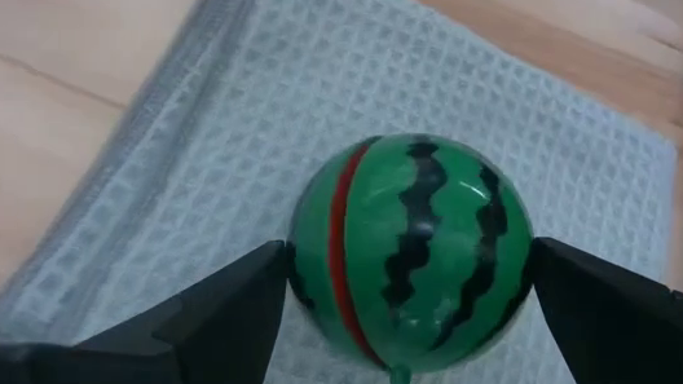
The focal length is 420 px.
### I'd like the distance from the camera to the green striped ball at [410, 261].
8.8cm

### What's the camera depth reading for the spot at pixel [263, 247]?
10.1cm

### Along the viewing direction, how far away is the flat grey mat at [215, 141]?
13.6cm

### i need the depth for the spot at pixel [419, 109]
15.2cm

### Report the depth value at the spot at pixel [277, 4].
14.6cm

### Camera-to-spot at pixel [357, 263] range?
9.1cm

